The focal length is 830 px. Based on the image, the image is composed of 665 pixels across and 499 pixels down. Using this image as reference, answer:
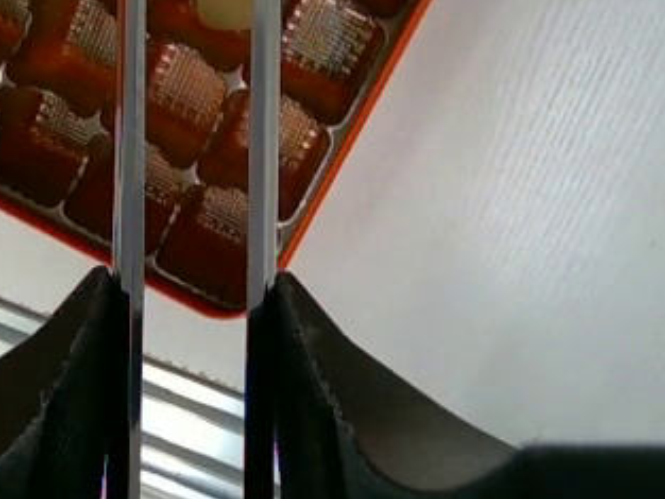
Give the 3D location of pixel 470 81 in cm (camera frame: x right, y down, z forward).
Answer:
(5.5, -6.8, 34.3)

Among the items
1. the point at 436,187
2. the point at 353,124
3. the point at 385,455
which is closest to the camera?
the point at 385,455

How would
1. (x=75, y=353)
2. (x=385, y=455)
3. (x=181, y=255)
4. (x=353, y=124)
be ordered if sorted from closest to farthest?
(x=385, y=455) < (x=75, y=353) < (x=353, y=124) < (x=181, y=255)

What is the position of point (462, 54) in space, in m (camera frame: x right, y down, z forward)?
(0.051, -0.079, 0.339)

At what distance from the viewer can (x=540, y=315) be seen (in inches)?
15.00

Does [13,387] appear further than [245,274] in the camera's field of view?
No

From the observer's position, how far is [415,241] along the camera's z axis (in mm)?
373

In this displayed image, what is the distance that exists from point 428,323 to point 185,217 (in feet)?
0.41

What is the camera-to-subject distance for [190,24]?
0.33 metres

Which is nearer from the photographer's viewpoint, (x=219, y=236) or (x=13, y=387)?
(x=13, y=387)

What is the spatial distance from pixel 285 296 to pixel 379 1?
0.22 meters

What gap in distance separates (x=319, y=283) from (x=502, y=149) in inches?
3.93

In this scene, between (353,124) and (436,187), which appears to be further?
(436,187)

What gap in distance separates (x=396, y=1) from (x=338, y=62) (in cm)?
3.9

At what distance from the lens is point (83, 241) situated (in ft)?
1.07

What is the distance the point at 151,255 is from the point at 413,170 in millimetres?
116

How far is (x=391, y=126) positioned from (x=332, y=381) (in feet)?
0.88

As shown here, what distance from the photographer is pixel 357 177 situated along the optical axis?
364mm

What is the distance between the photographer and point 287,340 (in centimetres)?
11.1

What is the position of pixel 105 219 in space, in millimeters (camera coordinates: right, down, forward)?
(-94, -12, 335)

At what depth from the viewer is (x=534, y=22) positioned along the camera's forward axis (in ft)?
1.09

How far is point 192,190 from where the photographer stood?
33.2 centimetres

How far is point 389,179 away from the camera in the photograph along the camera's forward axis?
36.3 centimetres
